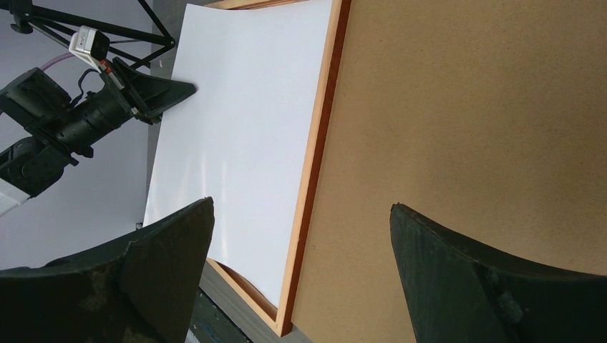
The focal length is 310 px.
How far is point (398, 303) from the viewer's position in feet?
0.954

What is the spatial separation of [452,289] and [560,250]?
0.578 feet

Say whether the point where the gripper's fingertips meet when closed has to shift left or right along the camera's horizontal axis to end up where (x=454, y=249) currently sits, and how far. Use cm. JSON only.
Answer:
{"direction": "right", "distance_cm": 4.5}

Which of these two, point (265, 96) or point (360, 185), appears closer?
point (360, 185)

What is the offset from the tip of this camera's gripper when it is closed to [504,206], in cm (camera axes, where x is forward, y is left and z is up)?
(7.7, -15.1, -0.8)

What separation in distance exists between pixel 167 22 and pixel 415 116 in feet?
2.187

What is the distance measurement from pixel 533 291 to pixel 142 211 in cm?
103.3

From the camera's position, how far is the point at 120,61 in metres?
0.460

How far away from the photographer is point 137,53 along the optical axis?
2.497 feet

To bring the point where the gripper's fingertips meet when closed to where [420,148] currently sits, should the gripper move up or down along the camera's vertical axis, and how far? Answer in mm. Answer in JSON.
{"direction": "up", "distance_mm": 38}

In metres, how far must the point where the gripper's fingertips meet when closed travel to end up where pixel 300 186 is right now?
0.217

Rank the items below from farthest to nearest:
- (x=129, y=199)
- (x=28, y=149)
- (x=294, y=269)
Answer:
1. (x=129, y=199)
2. (x=28, y=149)
3. (x=294, y=269)

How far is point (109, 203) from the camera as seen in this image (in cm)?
86.8

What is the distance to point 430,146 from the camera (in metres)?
0.267

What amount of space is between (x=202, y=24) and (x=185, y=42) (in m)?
0.046

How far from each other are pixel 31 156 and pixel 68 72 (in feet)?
1.406

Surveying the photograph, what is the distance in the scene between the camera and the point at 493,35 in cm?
23.0

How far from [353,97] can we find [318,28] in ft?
0.337

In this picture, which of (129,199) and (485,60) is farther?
(129,199)

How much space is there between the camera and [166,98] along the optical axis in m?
0.482

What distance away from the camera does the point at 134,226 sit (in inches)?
36.56

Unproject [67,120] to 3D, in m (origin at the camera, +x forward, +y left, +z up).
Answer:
(0.448, 0.348, 0.077)

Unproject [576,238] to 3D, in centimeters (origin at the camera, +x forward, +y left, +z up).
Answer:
(19.8, -17.5, -4.3)

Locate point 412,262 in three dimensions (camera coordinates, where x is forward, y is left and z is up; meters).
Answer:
(0.117, -0.041, -0.034)

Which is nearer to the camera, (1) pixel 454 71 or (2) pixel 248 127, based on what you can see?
(1) pixel 454 71

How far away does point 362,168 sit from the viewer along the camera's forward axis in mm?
319

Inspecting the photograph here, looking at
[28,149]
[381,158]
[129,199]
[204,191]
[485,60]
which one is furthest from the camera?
[129,199]
